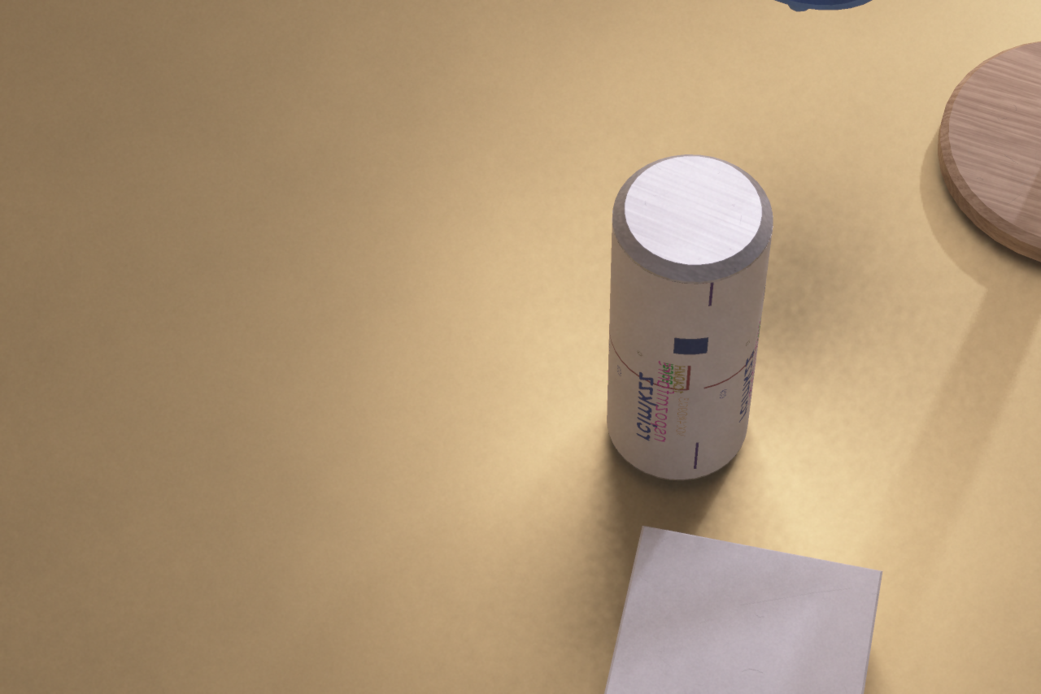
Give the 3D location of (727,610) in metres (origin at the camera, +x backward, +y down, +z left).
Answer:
(-0.742, 0.089, -0.069)

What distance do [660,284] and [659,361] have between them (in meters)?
0.044

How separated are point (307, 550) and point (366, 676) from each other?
2.20 inches

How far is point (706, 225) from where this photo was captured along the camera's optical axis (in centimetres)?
72.3

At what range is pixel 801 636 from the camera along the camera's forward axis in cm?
73.6

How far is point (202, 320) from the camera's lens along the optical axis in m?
0.869

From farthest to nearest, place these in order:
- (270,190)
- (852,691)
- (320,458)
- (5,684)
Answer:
1. (270,190)
2. (320,458)
3. (5,684)
4. (852,691)

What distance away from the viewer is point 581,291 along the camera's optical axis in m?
0.874

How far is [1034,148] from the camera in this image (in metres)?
0.892

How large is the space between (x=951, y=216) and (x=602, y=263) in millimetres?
143

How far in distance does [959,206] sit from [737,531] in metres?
0.176

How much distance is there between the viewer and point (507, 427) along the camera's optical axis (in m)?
0.839

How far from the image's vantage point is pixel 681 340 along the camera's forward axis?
2.439 ft

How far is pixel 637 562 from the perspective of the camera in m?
0.753

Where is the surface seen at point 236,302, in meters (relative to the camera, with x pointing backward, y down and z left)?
(-0.874, -0.018, 0.112)

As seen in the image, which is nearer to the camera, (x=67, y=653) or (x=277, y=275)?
(x=67, y=653)

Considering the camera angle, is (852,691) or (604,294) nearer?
(852,691)
